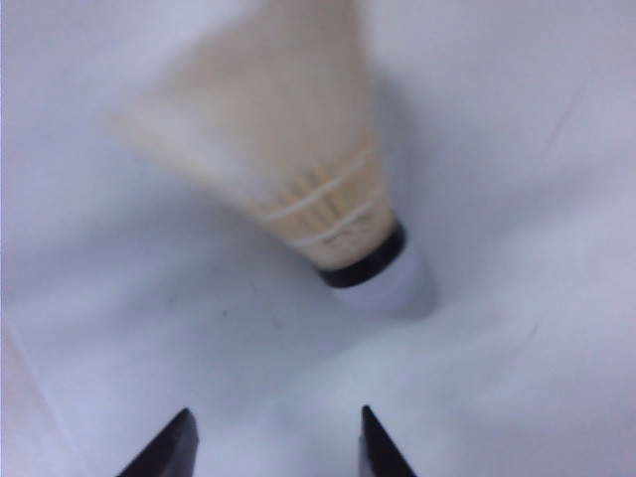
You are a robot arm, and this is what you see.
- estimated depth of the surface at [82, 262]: 124 mm
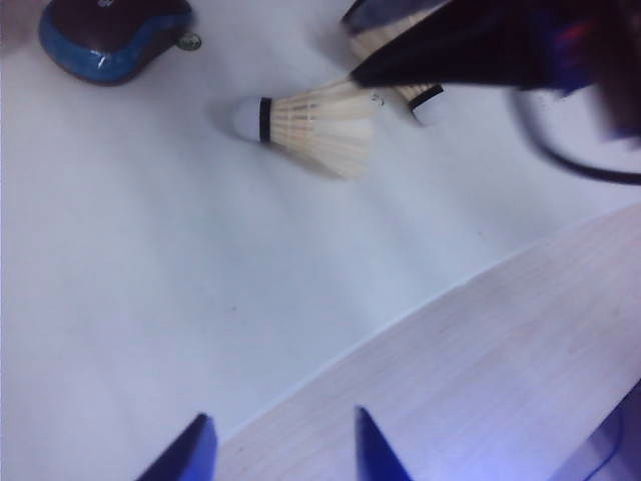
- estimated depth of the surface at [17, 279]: 212 mm
